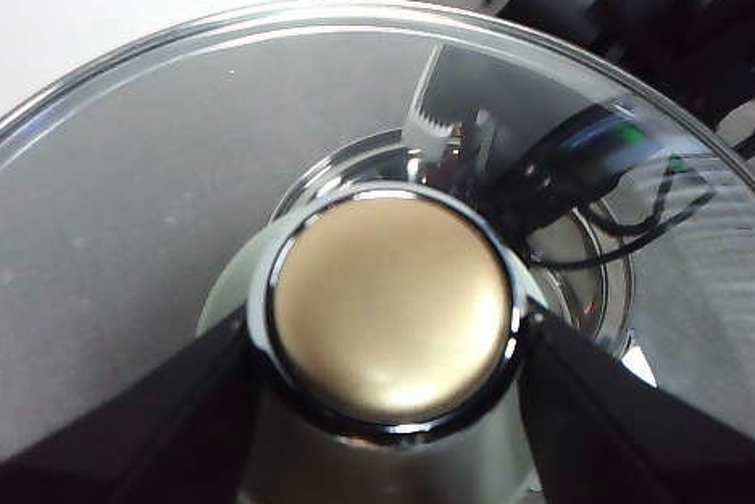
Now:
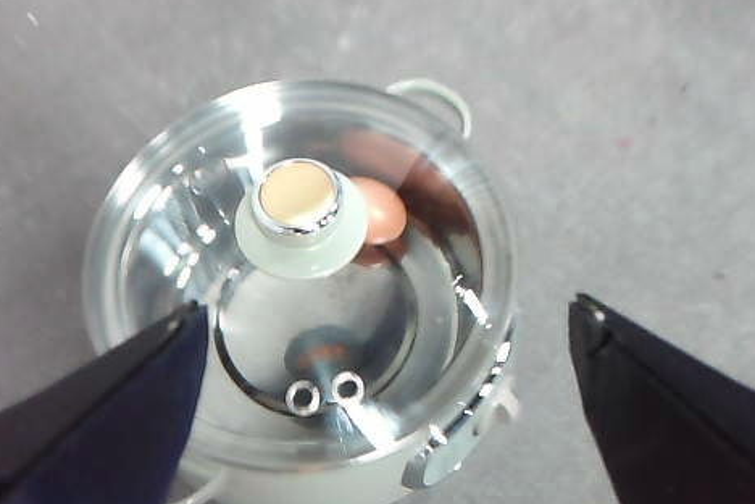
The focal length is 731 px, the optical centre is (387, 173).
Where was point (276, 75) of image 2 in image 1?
hidden
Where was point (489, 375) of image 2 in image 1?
hidden
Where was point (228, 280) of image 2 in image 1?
hidden
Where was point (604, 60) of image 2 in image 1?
hidden
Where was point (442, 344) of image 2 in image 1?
hidden
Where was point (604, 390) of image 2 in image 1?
on the gripper
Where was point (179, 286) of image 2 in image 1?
hidden
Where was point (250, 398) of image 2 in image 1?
hidden
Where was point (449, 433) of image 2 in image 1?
hidden
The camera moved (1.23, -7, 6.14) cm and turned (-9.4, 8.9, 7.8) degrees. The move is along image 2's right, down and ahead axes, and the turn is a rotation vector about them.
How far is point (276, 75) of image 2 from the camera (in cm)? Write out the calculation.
In image 1: hidden, so can't triangulate
Estimated depth ~ 66.7 cm
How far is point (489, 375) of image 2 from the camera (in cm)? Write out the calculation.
In image 1: hidden, so can't triangulate
Estimated depth ~ 39.0 cm
